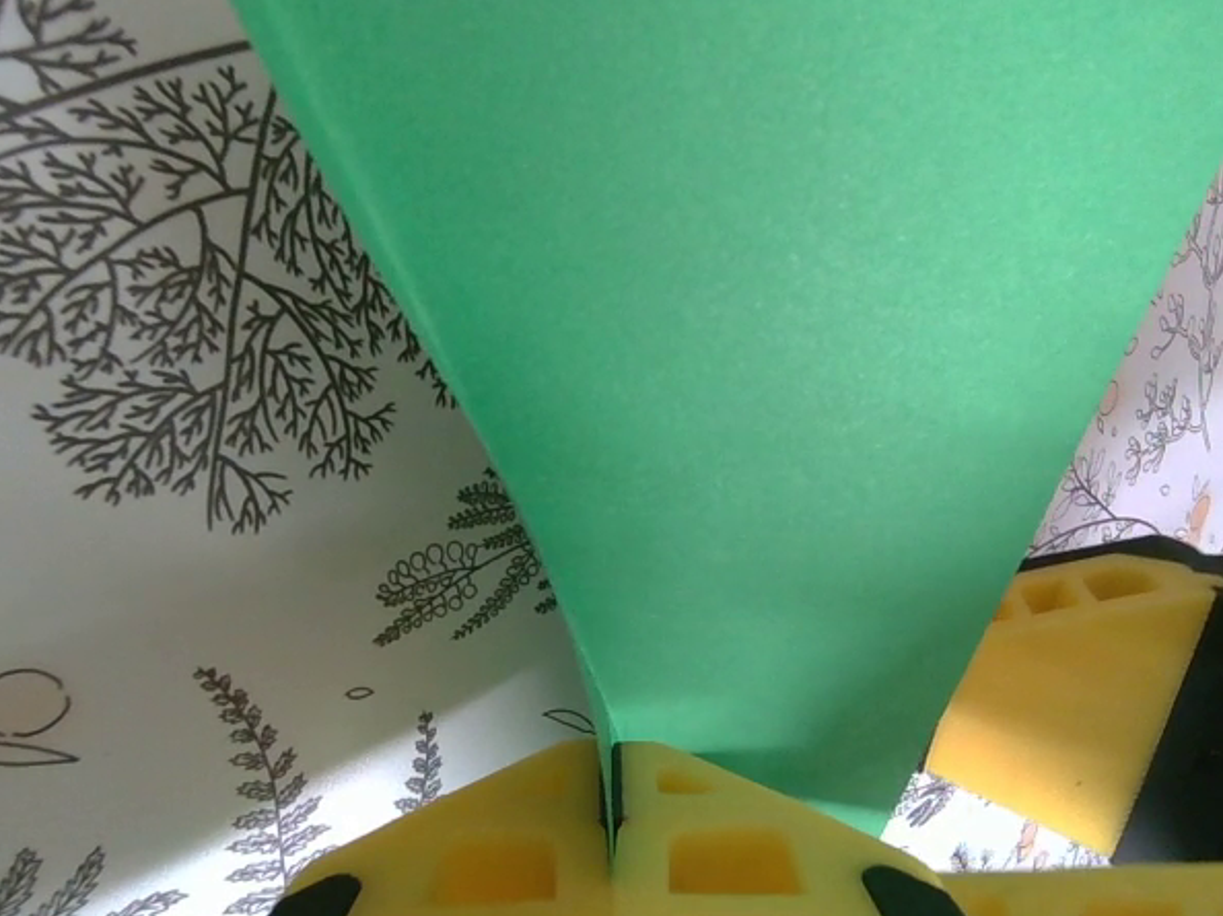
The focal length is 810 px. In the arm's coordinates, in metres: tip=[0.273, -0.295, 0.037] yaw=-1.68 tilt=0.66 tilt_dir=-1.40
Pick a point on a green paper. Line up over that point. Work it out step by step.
Green paper: pixel (775, 278)
Spot straight below the gripper: (514, 702)
Offset right in the picture ~ 0.018 m
Offset up in the picture ~ 0.056 m
Picture right, in the arm's axes = (cos(yaw), sin(yaw)) = (cos(-1.68), sin(-1.68)) = (-0.109, -0.994)
Picture up, in the arm's axes = (-sin(yaw), cos(yaw)) = (0.994, -0.109)
Move = offset right * picture right + offset up * picture up = 0.018 * (-0.109, -0.994) + 0.056 * (0.994, -0.109) = (0.054, -0.024) m
Target = tip + move = (0.273, -0.295) + (0.054, -0.024) = (0.327, -0.319) m
Length of the move = sqrt(0.054**2 + (-0.024)**2) = 0.059 m
Lined up already (within 0.02 m)? 0.059 >= 0.02, so no
